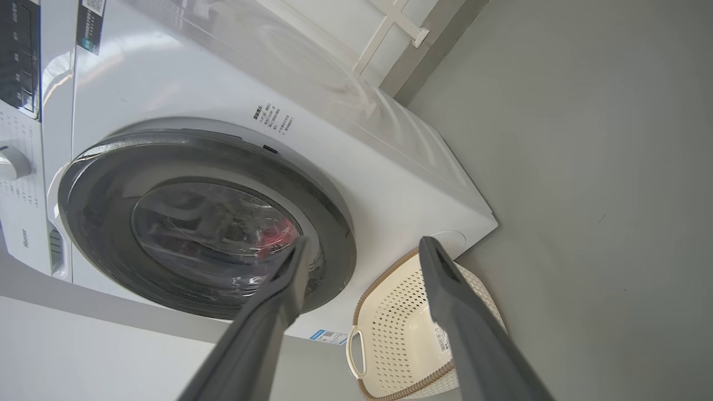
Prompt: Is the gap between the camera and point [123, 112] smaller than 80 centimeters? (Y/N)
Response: Y

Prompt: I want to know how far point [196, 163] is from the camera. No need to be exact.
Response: The scene depth at point [196, 163] is 36 centimeters.

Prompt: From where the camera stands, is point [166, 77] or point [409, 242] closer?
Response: When point [166, 77] and point [409, 242] are compared by distance to the camera, the closer is point [166, 77].

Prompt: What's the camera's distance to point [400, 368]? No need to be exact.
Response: The camera is separated from point [400, 368] by 62 centimeters.

